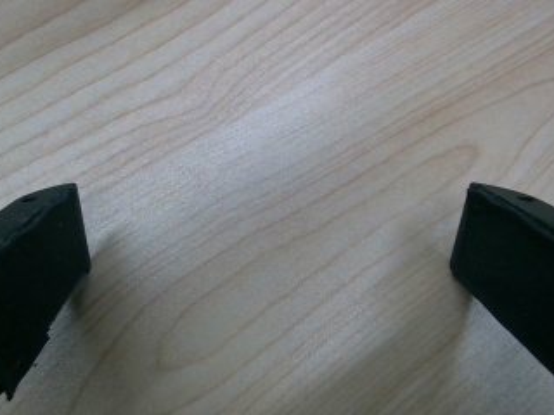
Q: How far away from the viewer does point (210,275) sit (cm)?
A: 9.2 centimetres
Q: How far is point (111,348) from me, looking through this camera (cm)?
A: 8.3 centimetres
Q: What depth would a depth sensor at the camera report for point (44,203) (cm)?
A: 6.8 centimetres
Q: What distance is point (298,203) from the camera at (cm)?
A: 10.2 centimetres
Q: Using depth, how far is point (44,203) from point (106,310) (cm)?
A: 3.2 centimetres
